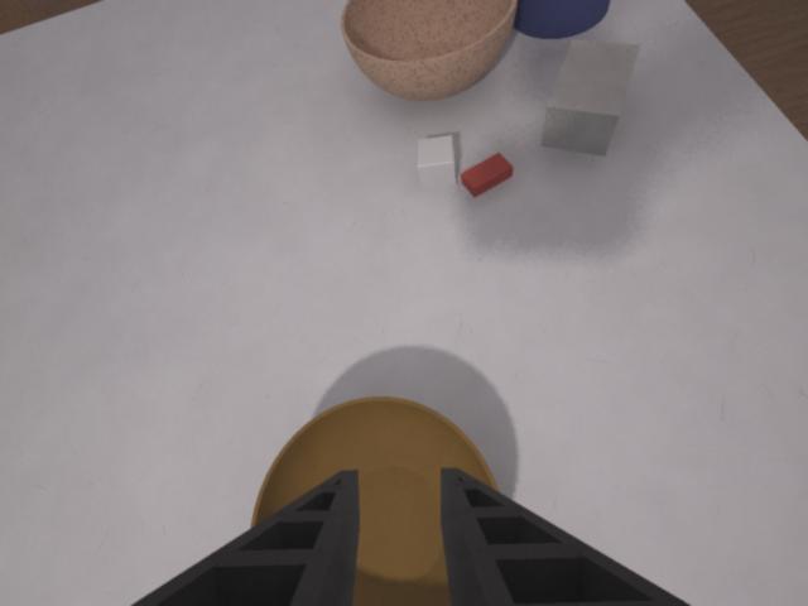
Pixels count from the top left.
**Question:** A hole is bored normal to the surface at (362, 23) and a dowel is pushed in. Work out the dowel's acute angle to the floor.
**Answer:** Around 17°.

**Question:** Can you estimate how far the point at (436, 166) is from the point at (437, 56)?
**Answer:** Around 18.1 centimetres.

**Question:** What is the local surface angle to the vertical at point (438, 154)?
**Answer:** Around 90°.

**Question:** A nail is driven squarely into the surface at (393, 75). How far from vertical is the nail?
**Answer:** Around 83°.

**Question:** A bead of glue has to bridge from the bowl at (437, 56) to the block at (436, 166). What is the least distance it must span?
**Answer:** Around 5.1 centimetres.

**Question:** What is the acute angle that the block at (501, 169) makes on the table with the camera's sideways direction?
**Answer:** Around 29°.

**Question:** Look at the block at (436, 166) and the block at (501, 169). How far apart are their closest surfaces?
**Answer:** Around 0.5 centimetres.

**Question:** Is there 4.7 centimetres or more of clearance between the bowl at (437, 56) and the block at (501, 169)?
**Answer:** Yes.

